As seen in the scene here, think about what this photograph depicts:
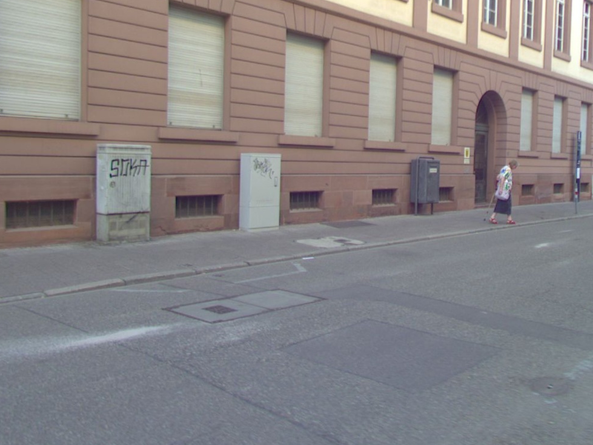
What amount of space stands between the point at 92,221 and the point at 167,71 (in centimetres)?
281

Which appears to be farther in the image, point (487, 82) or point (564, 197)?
point (564, 197)

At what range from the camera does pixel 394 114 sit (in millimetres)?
15422

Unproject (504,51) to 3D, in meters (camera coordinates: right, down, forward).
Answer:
(6.82, -5.45, 18.83)

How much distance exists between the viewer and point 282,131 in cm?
1261

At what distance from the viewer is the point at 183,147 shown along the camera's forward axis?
11.1m

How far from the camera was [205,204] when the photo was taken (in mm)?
11681

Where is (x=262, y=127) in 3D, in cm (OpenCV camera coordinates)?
(-65, -187, 1228)

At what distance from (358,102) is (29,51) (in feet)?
23.5

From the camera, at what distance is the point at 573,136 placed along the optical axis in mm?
23089

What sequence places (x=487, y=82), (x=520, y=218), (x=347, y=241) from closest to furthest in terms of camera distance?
(x=347, y=241)
(x=520, y=218)
(x=487, y=82)

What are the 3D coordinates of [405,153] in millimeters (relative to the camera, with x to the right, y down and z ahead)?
(2870, -1753, 15530)

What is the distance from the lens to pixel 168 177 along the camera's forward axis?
433 inches

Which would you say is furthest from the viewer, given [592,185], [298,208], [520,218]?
[592,185]

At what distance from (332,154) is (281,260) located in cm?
463

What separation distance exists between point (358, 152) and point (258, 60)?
3.50m

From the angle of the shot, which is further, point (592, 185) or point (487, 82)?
point (592, 185)

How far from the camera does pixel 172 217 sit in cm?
1104

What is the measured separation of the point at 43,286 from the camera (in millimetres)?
7744

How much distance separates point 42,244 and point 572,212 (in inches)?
617

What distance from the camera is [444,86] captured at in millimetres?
16970

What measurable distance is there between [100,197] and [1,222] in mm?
1402

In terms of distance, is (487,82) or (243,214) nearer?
(243,214)
